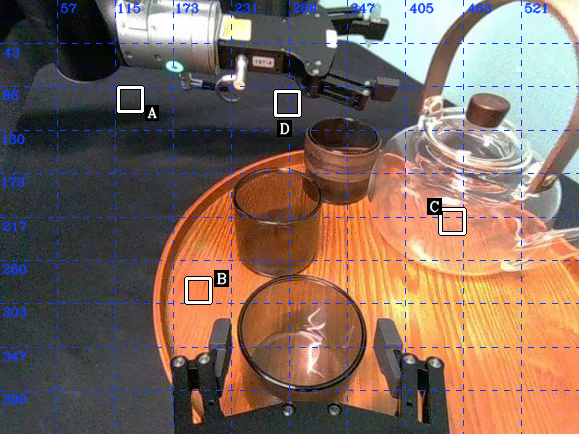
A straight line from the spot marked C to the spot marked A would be 48 centimeters long.
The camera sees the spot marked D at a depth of 52 centimeters.
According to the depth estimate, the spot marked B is 27 centimeters from the camera.
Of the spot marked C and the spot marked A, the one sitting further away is the spot marked A.
